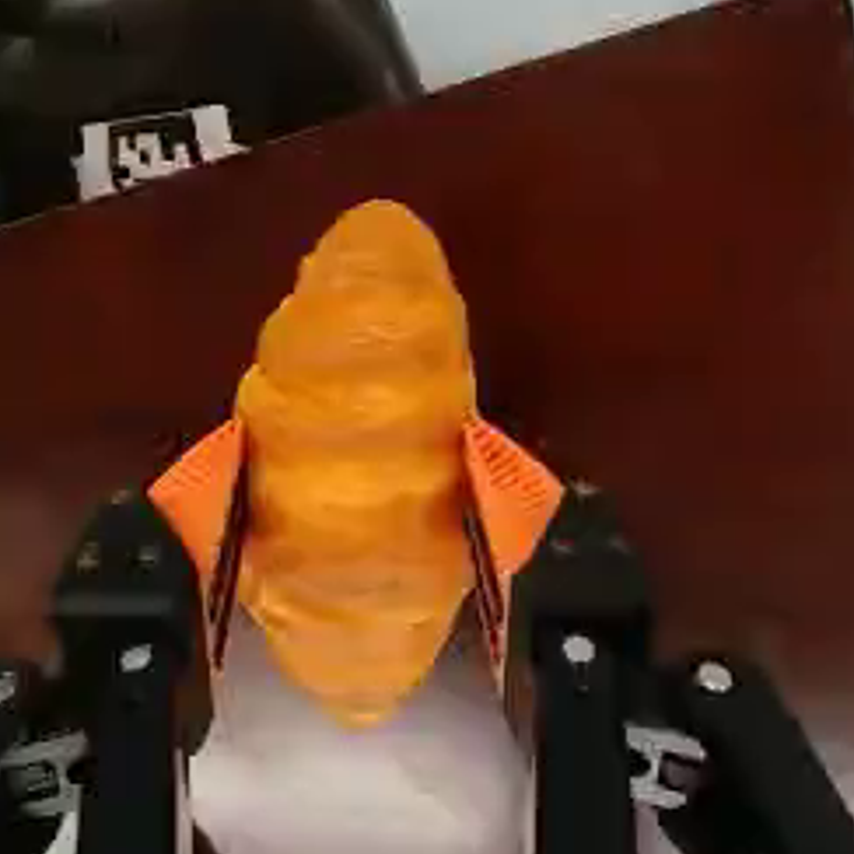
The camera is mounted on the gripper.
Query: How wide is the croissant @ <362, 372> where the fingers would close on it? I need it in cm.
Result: 4.6 cm
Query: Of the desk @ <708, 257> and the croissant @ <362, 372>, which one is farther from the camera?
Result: the desk
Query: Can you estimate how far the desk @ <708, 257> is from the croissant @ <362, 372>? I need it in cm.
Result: 9.9 cm
